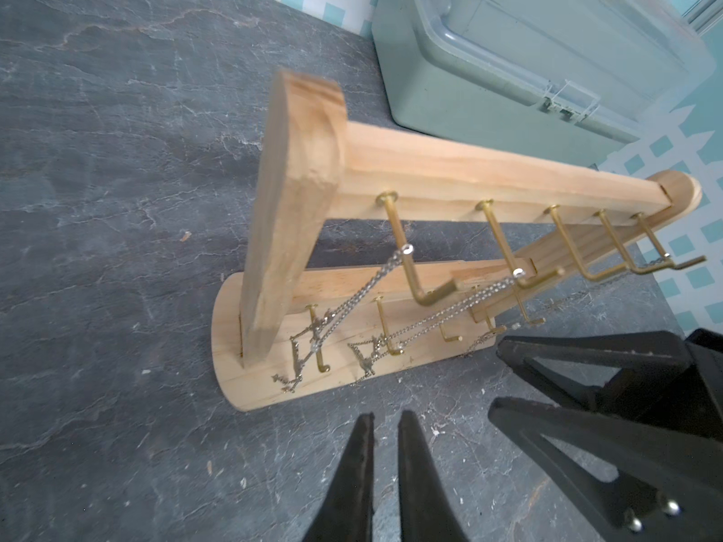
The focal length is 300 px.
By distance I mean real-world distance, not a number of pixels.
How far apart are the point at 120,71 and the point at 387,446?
0.36 meters

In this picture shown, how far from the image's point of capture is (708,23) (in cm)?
48.1

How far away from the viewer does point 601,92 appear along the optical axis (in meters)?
0.38

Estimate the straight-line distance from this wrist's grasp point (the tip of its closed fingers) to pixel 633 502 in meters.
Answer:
0.11

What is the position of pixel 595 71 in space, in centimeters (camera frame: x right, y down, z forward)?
(29.7, -23.7, 35.4)

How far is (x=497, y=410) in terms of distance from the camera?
13.7cm

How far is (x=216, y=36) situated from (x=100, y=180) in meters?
0.20

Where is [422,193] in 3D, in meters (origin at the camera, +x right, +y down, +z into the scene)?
(0.019, -0.021, 0.088)

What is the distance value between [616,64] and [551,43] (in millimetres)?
113

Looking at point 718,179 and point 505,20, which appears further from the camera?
point 718,179

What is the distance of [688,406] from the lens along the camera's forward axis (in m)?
0.12

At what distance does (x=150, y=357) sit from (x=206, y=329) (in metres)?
0.03

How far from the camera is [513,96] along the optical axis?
341 millimetres

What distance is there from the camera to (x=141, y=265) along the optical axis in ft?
0.71

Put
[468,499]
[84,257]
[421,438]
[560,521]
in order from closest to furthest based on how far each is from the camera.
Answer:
[421,438] → [84,257] → [468,499] → [560,521]

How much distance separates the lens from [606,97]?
1.269 feet

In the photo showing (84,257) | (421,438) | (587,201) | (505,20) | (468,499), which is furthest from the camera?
(505,20)

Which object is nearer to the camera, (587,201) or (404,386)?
(587,201)

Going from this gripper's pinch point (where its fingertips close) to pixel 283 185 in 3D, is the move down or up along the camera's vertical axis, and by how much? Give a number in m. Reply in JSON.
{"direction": "up", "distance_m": 0.065}

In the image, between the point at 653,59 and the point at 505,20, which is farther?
the point at 653,59

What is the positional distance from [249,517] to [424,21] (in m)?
0.40

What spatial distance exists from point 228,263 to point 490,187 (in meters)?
0.20

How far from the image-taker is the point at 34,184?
0.701ft

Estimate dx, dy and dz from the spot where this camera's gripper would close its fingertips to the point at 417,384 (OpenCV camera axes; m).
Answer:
(0.042, 0.042, 0.161)

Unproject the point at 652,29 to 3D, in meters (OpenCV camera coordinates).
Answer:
(0.341, -0.264, 0.320)

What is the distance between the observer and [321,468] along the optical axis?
8.21 inches

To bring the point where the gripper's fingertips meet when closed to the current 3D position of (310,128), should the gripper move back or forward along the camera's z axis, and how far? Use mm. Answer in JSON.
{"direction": "back", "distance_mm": 38}
